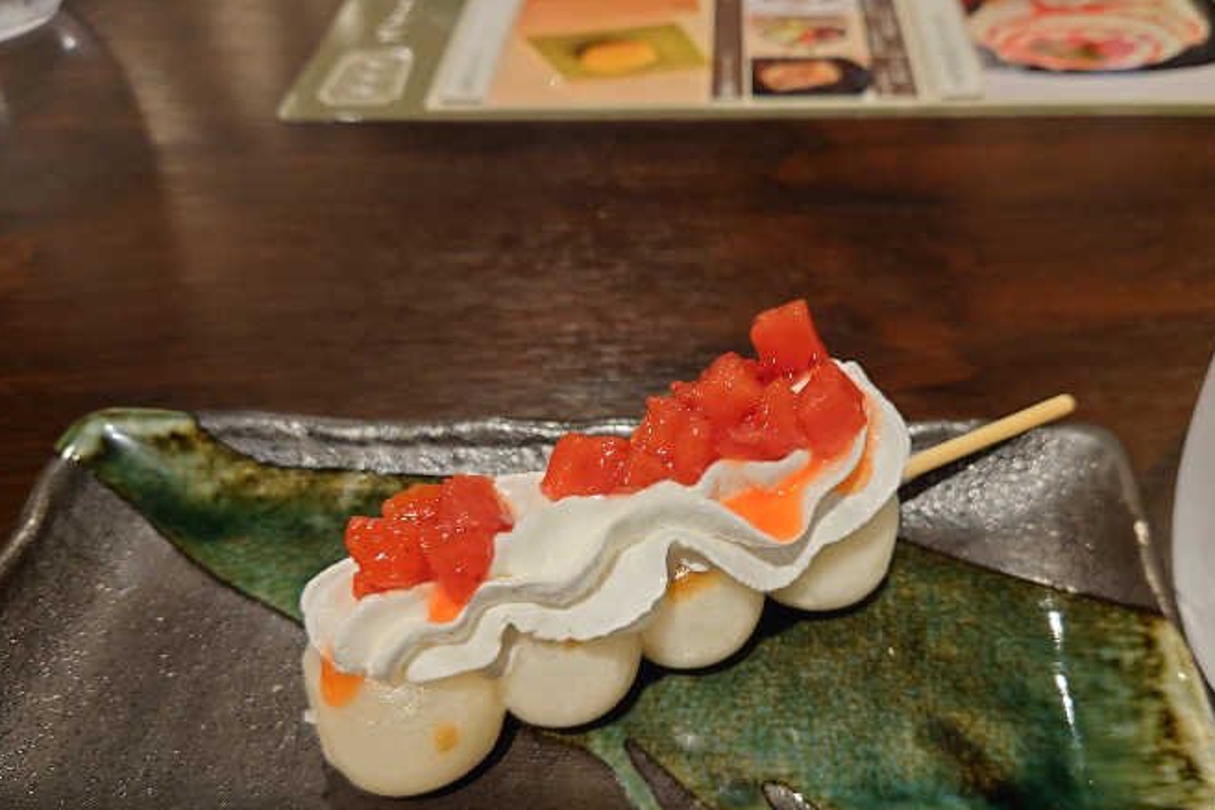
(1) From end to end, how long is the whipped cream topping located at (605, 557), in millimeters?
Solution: 94mm
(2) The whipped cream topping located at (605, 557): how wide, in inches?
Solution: 1.0in
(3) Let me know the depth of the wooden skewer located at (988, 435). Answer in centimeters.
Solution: 26.8cm
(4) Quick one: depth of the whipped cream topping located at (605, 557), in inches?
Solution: 8.9in
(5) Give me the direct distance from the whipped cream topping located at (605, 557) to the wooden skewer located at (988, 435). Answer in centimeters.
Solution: 8.1cm
